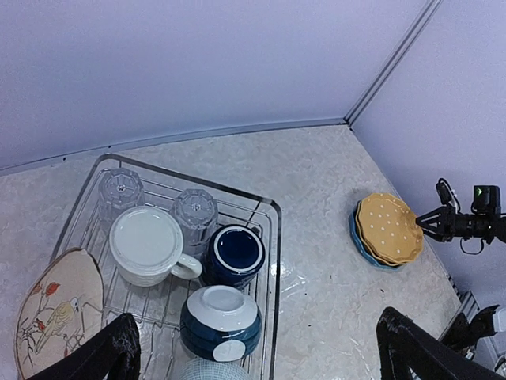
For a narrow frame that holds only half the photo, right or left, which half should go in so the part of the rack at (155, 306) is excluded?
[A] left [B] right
B
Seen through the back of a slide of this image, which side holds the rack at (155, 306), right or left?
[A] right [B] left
A
